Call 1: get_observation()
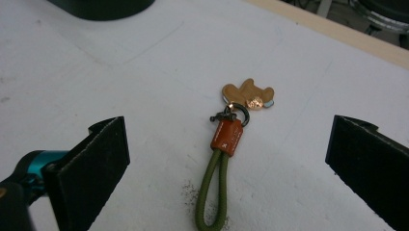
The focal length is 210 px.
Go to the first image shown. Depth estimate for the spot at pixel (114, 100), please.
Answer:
22.6 cm.
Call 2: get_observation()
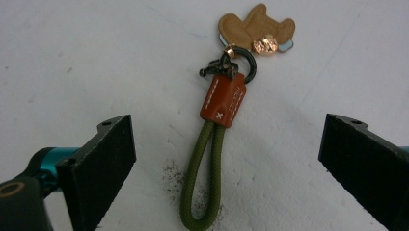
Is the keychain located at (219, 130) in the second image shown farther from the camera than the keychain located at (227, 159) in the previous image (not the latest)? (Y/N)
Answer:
N.
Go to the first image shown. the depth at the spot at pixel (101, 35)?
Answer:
28.7 cm.
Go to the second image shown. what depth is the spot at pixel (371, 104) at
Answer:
14.9 cm.
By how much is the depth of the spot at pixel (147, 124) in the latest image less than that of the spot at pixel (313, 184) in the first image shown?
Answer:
3.8 cm.
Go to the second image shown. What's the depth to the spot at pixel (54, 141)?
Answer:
14.0 cm.
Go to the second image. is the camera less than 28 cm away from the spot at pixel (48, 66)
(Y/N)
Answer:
Y.
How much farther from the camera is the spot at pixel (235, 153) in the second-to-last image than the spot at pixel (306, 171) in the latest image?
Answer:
5.6 cm.
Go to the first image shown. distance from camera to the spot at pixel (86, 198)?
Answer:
6.4 cm.
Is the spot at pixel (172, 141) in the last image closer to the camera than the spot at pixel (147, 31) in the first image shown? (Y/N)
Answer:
Y.
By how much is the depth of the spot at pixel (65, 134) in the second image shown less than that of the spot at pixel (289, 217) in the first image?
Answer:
2.6 cm.
